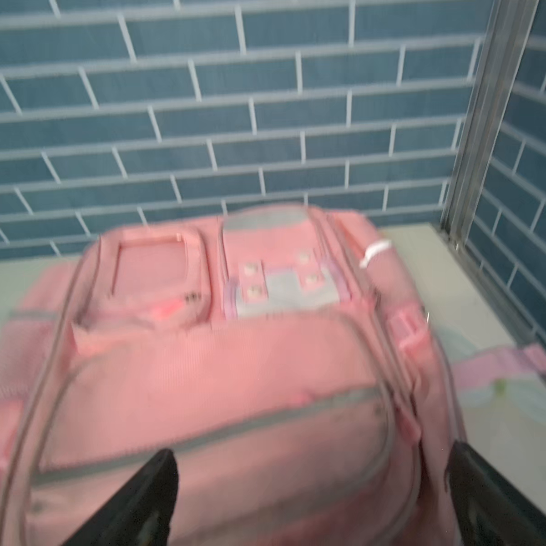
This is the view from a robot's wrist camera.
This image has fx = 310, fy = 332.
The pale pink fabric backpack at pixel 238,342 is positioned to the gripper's left.
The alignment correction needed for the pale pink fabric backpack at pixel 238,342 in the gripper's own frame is 5.6 centimeters to the left and 6.4 centimeters down.
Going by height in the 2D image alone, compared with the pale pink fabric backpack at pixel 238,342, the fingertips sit lower.
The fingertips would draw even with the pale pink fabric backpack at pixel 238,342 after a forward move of 14.0 centimeters.
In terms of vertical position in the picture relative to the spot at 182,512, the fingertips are further up.
